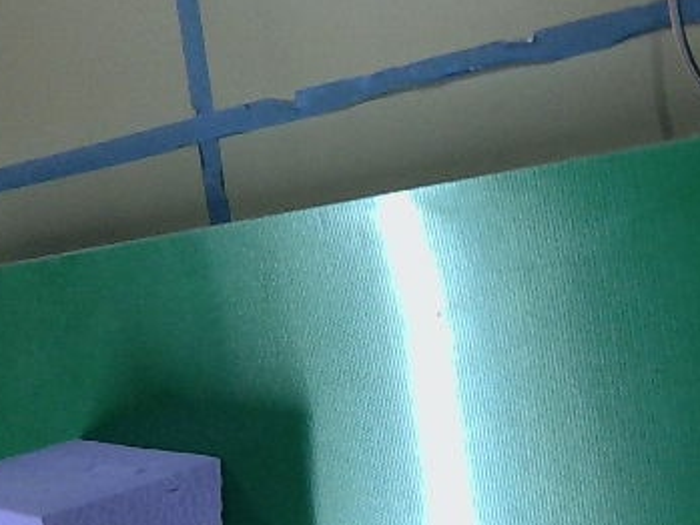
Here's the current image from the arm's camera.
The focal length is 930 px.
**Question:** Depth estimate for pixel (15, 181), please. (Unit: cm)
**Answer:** 40.7 centimetres

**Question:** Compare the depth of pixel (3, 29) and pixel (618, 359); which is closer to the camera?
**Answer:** pixel (618, 359)

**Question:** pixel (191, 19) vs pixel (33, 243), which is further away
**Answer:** pixel (33, 243)

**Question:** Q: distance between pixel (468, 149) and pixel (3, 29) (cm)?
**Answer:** 21.9 centimetres

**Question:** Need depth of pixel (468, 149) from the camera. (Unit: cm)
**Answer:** 28.7 centimetres

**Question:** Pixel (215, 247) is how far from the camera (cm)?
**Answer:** 25.9 centimetres

